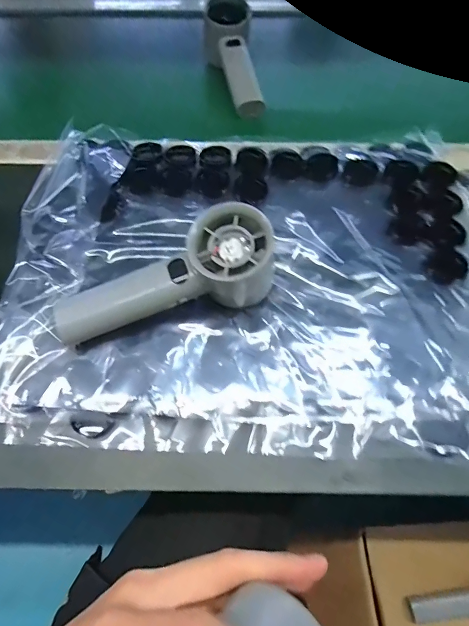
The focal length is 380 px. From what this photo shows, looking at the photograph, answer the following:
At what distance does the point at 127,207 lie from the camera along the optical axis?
330 mm

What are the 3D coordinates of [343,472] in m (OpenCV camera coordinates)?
(0.076, 0.111, 0.262)

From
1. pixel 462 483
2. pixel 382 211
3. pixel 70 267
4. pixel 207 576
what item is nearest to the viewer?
pixel 207 576

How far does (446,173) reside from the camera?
34.4 centimetres

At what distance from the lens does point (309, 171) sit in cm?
35.4

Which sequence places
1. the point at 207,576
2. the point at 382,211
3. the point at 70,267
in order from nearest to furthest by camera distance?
the point at 207,576
the point at 70,267
the point at 382,211

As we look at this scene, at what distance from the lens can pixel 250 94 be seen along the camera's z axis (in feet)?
1.39

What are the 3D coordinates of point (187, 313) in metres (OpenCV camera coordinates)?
(-0.036, 0.001, 0.287)

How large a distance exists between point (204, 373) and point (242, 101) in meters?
0.33

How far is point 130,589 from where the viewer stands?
0.18 m

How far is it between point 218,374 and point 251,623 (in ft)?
0.46

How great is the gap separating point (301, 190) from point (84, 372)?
242 millimetres

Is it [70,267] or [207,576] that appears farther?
[70,267]

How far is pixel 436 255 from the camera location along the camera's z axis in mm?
307

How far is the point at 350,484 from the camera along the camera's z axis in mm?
262

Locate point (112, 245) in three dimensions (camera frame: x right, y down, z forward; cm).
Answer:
(-10.2, -5.6, 31.2)

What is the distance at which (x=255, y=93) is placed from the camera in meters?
0.42

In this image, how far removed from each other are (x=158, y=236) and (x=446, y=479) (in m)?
0.28

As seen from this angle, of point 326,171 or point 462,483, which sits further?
point 326,171

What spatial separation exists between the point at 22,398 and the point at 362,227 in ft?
0.96

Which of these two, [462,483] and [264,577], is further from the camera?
[462,483]

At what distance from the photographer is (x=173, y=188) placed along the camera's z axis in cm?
34.0

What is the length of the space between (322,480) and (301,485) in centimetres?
1.6
